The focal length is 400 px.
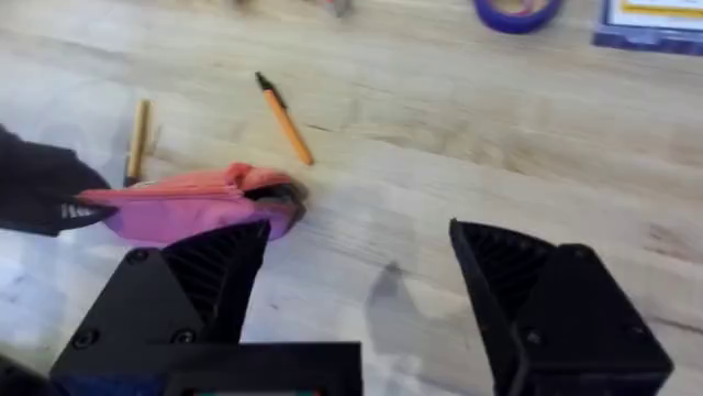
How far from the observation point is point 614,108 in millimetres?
411

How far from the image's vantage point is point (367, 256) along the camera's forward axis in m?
0.428

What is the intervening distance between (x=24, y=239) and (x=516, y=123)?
0.635 m

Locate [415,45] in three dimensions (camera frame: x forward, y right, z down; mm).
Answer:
(480, 71, -175)

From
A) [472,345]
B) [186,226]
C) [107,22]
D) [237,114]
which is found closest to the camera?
[472,345]

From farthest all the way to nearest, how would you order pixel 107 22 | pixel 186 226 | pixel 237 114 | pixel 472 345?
pixel 107 22 > pixel 237 114 > pixel 186 226 > pixel 472 345

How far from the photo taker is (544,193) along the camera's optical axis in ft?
1.328

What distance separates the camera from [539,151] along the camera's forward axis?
416 mm

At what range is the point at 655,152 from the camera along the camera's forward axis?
15.41 inches

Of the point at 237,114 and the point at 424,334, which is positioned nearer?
the point at 424,334

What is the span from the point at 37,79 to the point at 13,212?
337 mm

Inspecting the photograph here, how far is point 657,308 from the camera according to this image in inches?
14.14

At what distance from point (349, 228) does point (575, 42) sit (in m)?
0.318

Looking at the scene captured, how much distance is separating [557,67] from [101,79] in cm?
60.1

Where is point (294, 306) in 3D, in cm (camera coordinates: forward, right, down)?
(43.2, -6.6, 12.3)

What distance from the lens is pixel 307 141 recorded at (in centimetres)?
47.9

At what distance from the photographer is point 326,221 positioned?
1.469 ft

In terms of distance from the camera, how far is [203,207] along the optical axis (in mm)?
399

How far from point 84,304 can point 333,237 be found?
0.323 meters

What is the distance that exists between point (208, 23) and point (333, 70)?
0.683ft

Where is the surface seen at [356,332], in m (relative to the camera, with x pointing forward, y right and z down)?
(0.411, 0.000, 0.143)

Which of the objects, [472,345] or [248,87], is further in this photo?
[248,87]
